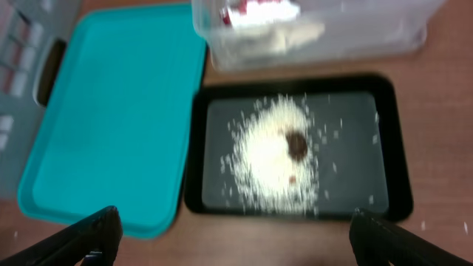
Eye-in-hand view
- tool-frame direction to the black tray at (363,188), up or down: down
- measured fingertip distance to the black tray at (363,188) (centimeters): 27.3
